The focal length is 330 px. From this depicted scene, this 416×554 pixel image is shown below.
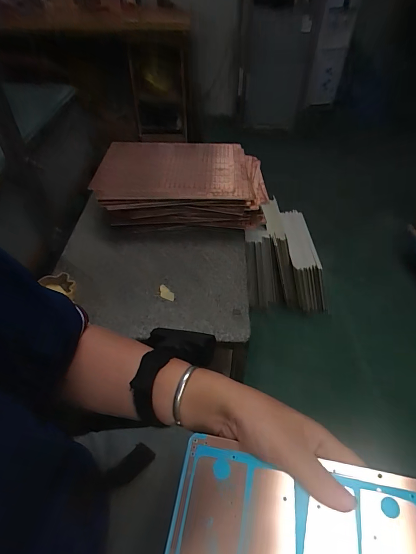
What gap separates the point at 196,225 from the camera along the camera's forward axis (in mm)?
789

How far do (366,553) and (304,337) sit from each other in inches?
41.95

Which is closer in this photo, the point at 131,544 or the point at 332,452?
the point at 332,452

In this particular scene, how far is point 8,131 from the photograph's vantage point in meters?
0.546

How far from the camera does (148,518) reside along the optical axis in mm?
445

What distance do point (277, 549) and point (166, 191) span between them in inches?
25.23

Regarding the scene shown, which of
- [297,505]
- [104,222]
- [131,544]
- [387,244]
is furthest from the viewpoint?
[387,244]

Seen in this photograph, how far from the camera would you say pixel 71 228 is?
27.87 inches

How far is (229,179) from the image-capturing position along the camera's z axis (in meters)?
0.777

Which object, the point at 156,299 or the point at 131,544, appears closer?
the point at 131,544

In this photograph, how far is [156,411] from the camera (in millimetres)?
310

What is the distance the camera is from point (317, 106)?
2497mm

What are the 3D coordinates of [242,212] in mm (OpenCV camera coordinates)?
(77, -144, 741)

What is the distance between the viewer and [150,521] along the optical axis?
443 mm

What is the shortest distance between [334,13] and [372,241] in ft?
5.118

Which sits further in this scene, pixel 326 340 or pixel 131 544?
pixel 326 340

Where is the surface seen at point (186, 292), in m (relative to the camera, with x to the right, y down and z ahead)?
(-0.044, 0.031, 0.670)

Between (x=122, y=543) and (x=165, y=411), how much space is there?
0.254m

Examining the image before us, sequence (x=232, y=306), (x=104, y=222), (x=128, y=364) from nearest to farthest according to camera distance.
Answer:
1. (x=128, y=364)
2. (x=232, y=306)
3. (x=104, y=222)

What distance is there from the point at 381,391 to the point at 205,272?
0.930 m

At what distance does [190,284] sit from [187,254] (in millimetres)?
98

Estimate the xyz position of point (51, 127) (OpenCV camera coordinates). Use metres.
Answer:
(-0.351, -0.335, 0.747)

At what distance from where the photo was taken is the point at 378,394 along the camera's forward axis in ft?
4.015
